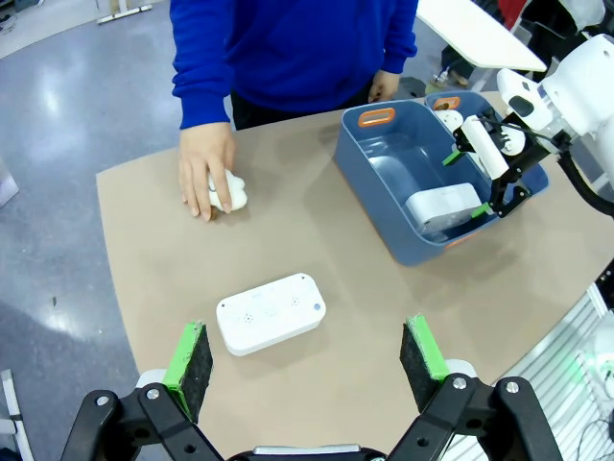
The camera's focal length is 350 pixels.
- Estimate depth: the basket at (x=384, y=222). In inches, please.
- Estimated at 21.1 in.
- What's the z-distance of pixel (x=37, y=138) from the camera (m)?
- It's about 1.515 m away.
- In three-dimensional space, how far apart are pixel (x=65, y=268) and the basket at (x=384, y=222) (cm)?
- Somewhere around 137.0 cm.
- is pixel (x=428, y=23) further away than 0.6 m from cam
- Yes.
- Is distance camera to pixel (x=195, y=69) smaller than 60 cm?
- Yes.
